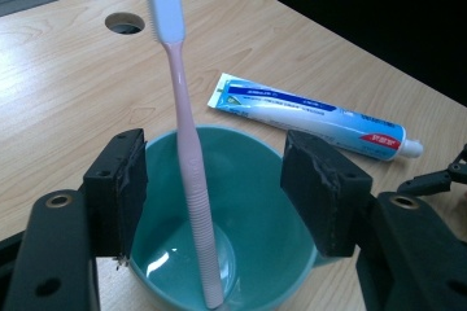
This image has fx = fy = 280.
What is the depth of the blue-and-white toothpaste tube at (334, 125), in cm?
27.5
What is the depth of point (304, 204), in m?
0.094
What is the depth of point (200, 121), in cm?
28.1
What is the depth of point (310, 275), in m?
0.210
